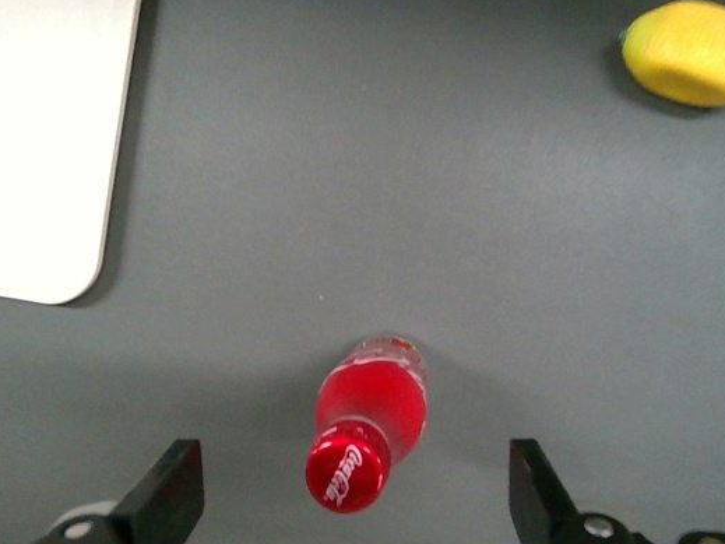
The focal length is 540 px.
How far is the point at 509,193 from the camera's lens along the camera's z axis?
1.162 ft

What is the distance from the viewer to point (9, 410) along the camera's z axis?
386 mm

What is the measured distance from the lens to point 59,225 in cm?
38.1

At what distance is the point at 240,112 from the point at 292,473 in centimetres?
24.8

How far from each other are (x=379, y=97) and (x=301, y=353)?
18.1cm

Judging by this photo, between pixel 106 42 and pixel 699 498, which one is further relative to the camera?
pixel 106 42

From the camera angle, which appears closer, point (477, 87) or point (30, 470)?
point (477, 87)

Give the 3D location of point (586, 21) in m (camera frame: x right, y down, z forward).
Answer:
(0.149, -0.167, 0.349)

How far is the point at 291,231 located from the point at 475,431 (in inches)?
7.17

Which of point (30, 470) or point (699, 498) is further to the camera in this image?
point (30, 470)

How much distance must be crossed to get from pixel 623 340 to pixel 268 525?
0.27m

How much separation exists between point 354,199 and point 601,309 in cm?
18.0

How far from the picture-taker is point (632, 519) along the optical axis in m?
0.35

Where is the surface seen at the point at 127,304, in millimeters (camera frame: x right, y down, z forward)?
(-162, 22, 377)

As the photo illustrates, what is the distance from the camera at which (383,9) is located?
0.36 metres

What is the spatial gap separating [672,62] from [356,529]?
1.166ft

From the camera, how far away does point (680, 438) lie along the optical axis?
13.57 inches

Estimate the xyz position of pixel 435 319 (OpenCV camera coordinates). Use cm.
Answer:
(4.9, 3.2, 35.9)

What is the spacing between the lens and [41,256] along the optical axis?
1.254 ft

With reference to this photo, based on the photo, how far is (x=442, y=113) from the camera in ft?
1.17

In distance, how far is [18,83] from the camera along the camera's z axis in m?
0.38
